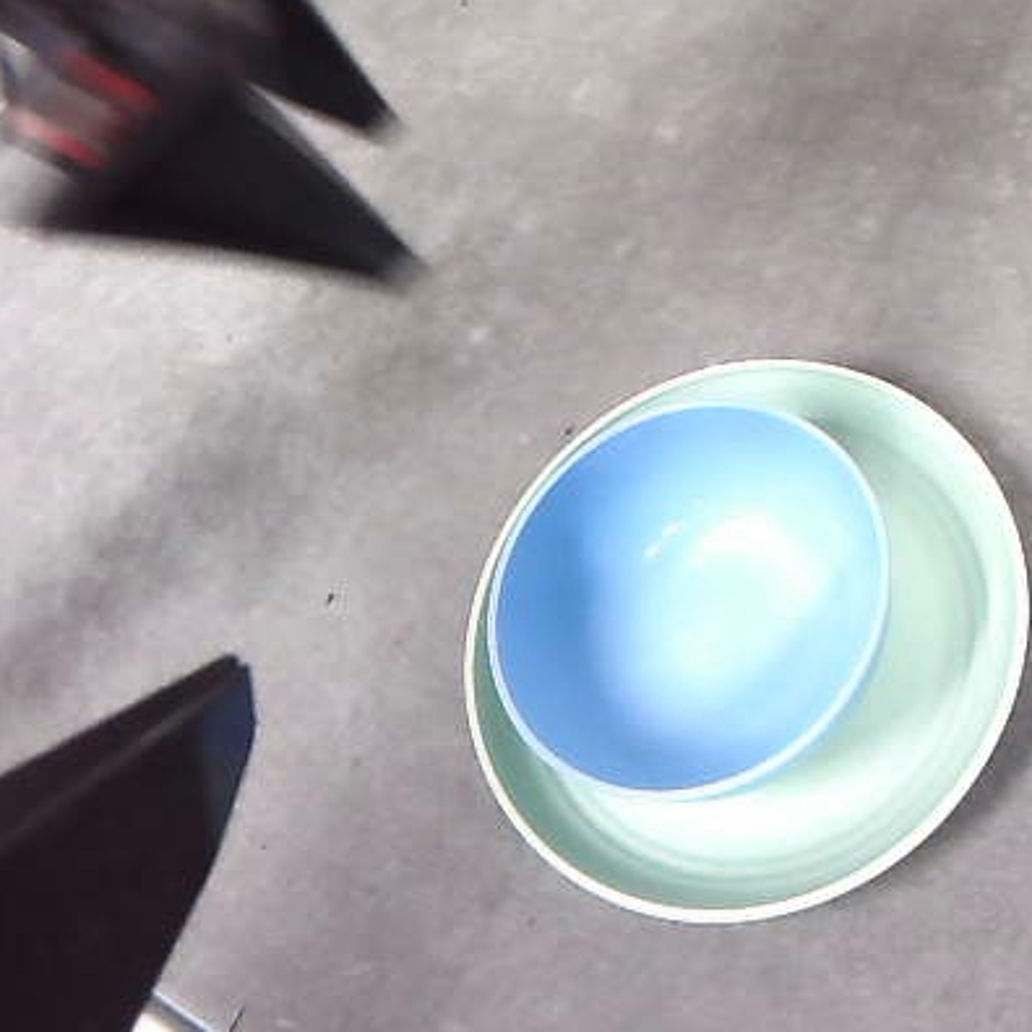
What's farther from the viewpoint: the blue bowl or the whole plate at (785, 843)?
the blue bowl
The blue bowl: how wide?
130 millimeters
